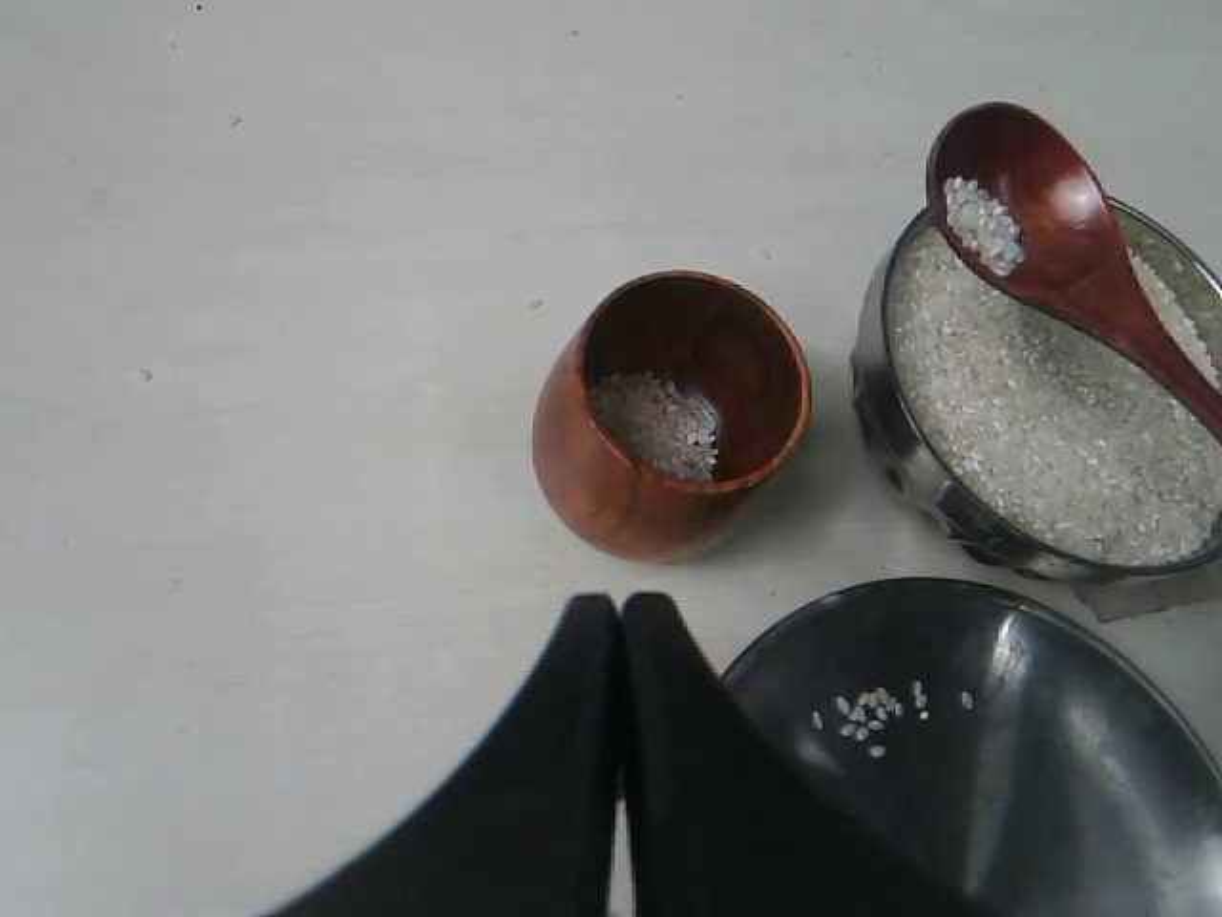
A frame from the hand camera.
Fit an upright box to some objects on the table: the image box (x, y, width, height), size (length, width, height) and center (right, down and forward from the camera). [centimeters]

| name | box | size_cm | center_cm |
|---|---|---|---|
| brown wooden cup | [533, 271, 278, 291] | [7.3, 6.5, 7.8] | [1.3, -0.6, 28.3] |

